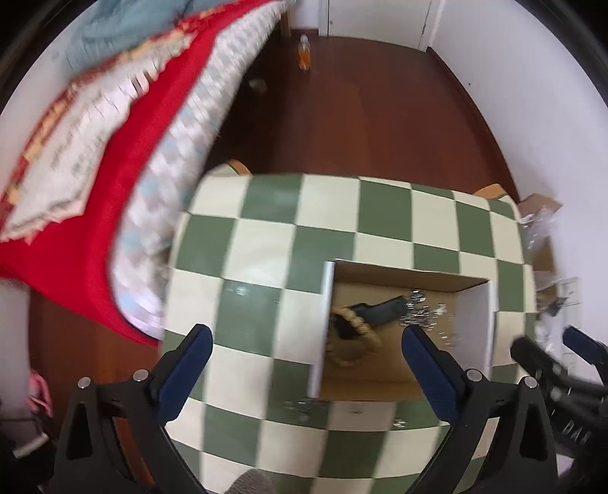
Measured from the camera, the point at (471, 244) sits behind the point at (153, 377) by 210 millimeters.
The point at (471, 244) lies at a distance from the point at (305, 437) of about 334 millimeters.
The z-distance from the camera to the point at (202, 338) is 96 millimeters.
From the viewpoint of this photo, the point at (185, 354) is 80 millimeters away.
Of the point at (305, 437) and the point at (448, 125), the one nearer the lens is the point at (305, 437).
